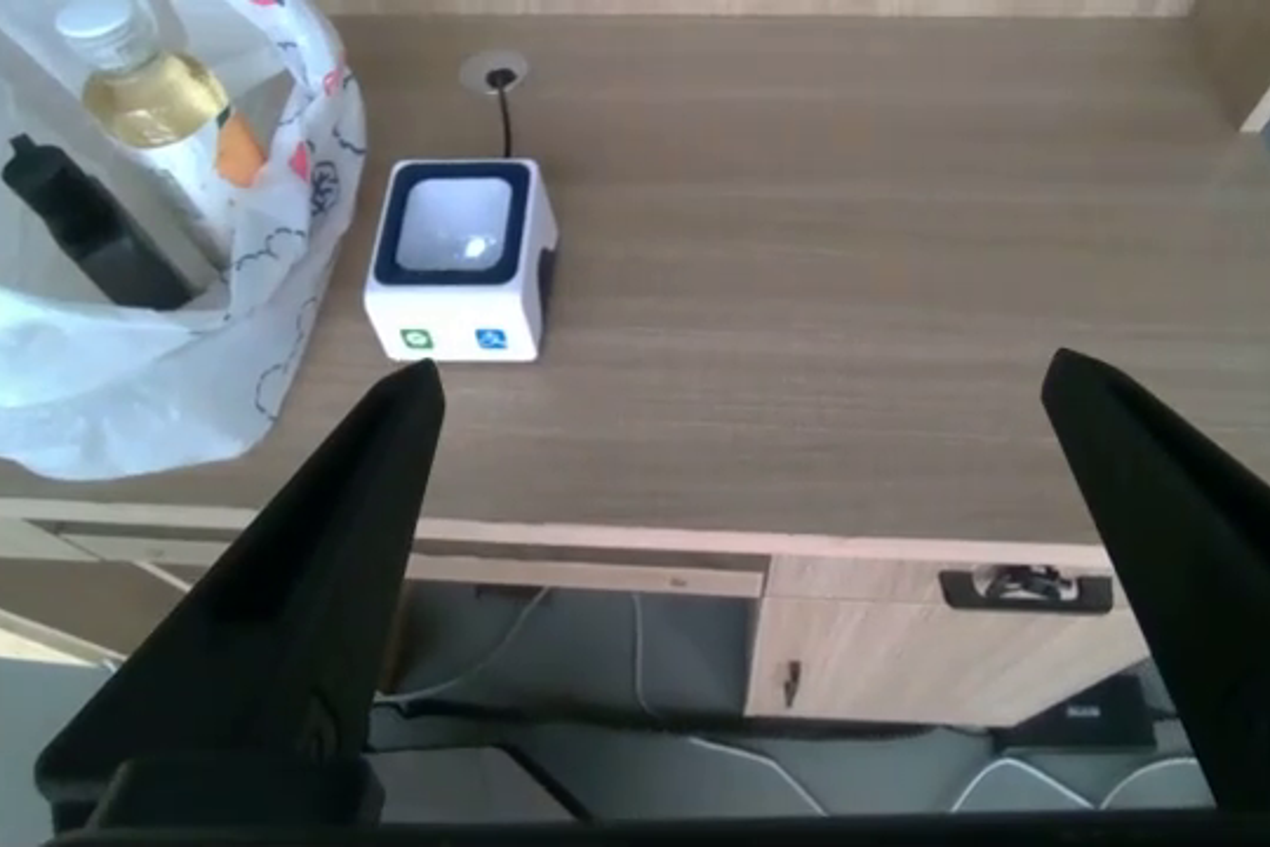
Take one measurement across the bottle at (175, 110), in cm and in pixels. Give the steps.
True size: about 6.2 cm
Edge pixels: (125, 152), (214, 79)
Apparent size = sqrt((214 - 125)^2 + (152 - 79)^2) = 115 px
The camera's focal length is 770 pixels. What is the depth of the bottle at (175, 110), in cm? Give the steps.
Distance = focal length * true size / apparent size = 770 * 6.2 / 115 = 41.5 cm
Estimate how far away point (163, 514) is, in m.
0.430
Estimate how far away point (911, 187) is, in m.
0.541
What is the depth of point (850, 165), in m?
0.553
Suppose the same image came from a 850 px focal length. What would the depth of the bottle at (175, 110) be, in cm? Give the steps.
Distance = focal length * true size / apparent size = 850 * 6.2 / 115 = 45.8 cm
